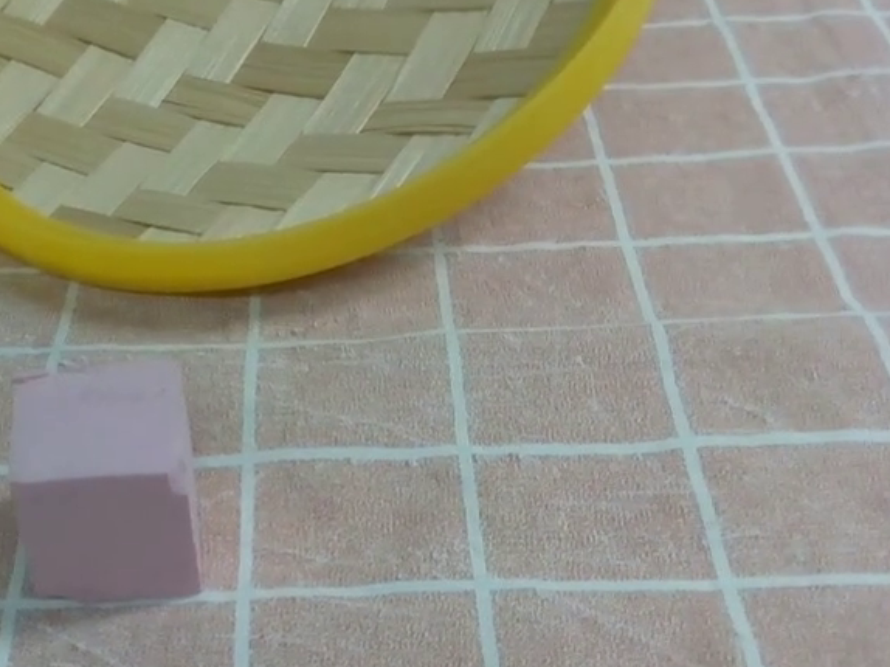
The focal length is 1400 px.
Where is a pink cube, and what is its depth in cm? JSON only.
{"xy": [103, 478], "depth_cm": 26.7}
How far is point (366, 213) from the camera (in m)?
0.349
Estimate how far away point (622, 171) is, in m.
0.392
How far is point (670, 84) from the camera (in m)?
0.424
